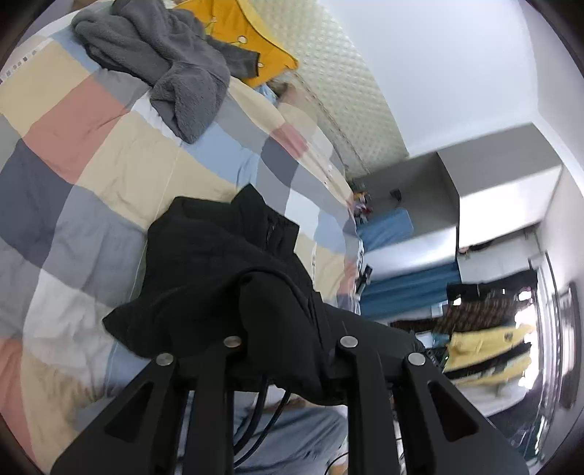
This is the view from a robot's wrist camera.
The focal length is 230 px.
Q1. What's the camera depth reading for the grey fleece garment at <175, 65>? I need it in inches.
A1. Roughly 14.5 in.

Q2. Is the quilted headboard at <329, 73> at a shallower depth than the point at <216, 66>? Write 1 for yes and 0 for no.
A2. 0

Q3. Estimate the camera's range to the point at <147, 151>. I need it in inches.
A3. Roughly 14.8 in.

